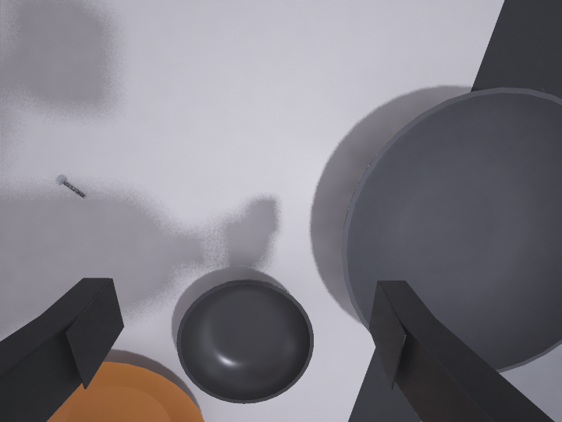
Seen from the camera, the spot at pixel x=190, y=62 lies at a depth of 21 centimeters.
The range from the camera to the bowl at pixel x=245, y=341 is 25 centimeters.
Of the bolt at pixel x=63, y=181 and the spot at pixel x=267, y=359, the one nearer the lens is the bolt at pixel x=63, y=181.
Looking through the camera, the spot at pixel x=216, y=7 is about 21 centimeters away.
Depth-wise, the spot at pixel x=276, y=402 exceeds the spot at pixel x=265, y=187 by 3 centimeters.
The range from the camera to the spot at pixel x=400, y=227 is 24 centimeters.
